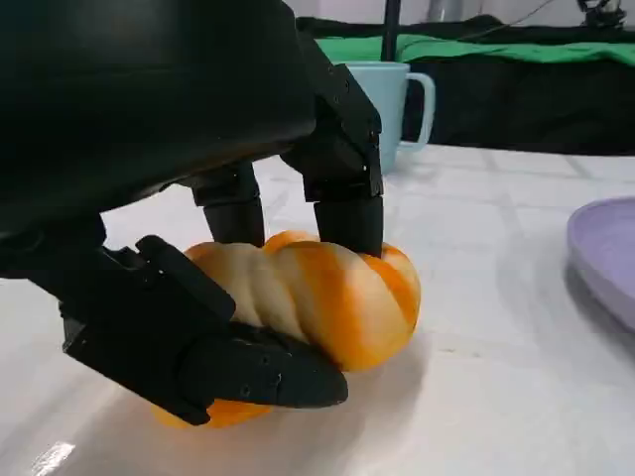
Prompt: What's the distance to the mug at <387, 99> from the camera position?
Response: Approximately 33.4 centimetres

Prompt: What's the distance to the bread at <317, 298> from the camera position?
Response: Approximately 11.3 centimetres

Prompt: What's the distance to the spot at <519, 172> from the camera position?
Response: Approximately 39.8 centimetres

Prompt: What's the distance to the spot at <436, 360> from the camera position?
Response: Approximately 16.7 centimetres

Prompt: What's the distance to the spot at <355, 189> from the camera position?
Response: Approximately 13.3 centimetres

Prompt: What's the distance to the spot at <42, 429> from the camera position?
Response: Approximately 13.7 centimetres

